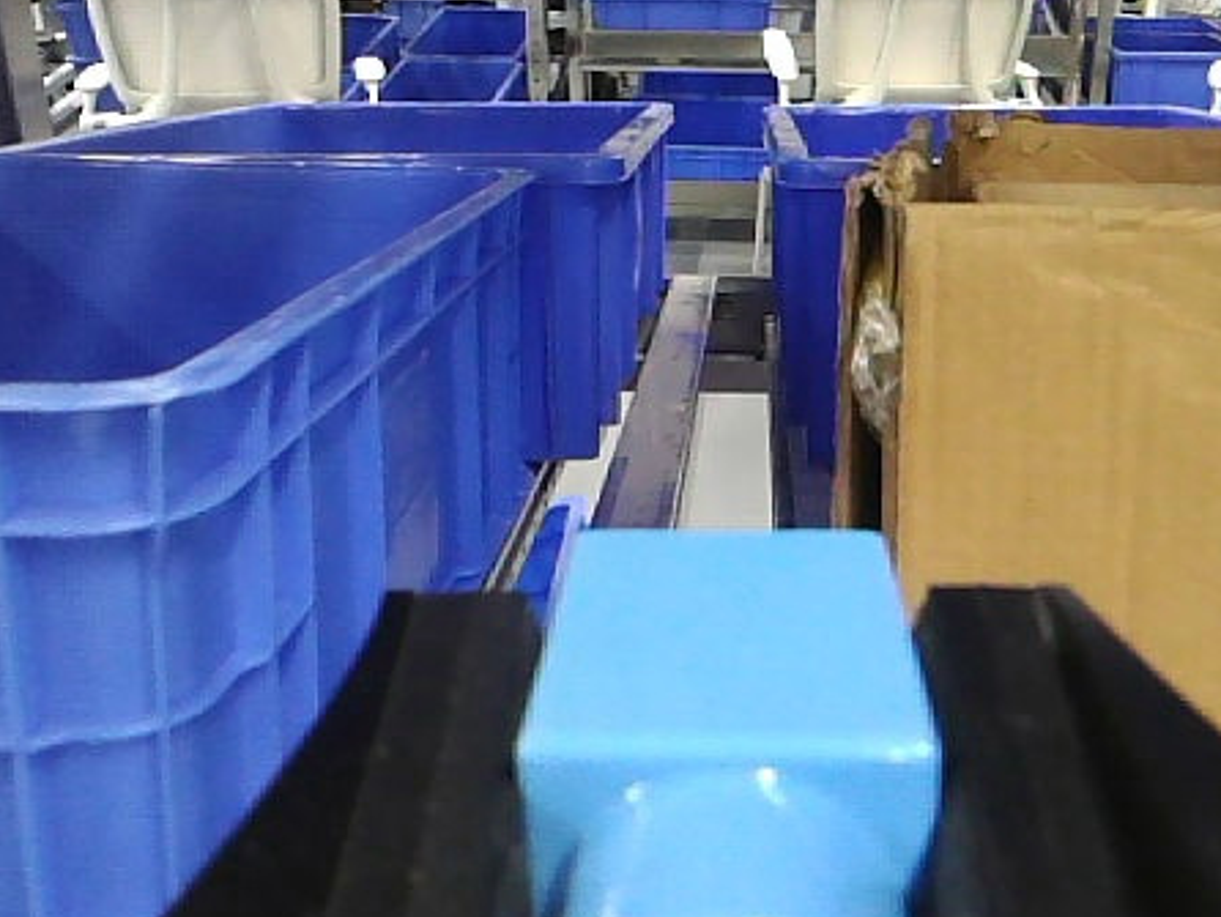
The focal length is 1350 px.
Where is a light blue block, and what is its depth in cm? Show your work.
Pixel: (729, 745)
Edge pixels: (521, 776), (937, 776)
Span in the image = 937 − 521 = 416 px
Real span ≈ 2.7 cm
Distance = focal length × real span / span in the image = 1350 × 2.7 / 416 = 8.8 cm
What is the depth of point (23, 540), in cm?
27.9
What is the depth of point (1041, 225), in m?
0.366
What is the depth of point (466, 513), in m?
0.561
